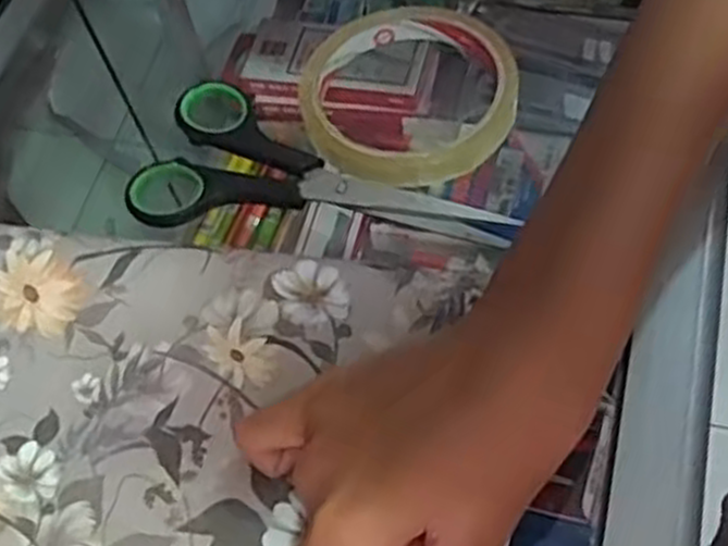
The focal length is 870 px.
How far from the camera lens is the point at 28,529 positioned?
0.264 m

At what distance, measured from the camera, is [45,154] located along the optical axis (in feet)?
5.825

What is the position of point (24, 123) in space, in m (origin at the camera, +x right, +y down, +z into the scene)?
(-0.685, -0.301, 1.740)

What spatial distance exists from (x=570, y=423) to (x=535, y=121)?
1.269 ft

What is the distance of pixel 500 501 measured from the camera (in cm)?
23.8

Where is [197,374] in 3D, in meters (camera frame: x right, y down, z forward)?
(-0.056, 0.034, 0.291)

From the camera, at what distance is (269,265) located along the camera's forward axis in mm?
308

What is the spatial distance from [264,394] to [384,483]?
0.076m

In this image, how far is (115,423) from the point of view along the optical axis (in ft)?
0.931

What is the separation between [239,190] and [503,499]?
17.4cm

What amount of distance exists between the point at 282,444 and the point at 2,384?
0.311 ft

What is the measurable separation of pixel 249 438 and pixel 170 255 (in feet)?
0.234

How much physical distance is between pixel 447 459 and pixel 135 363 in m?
0.116

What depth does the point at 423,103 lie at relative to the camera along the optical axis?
2.006 feet

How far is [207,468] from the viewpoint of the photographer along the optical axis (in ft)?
0.930

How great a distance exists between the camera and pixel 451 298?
314 millimetres

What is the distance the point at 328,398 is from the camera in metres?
0.262

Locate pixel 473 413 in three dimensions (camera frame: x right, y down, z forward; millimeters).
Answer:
(31, 39, 241)
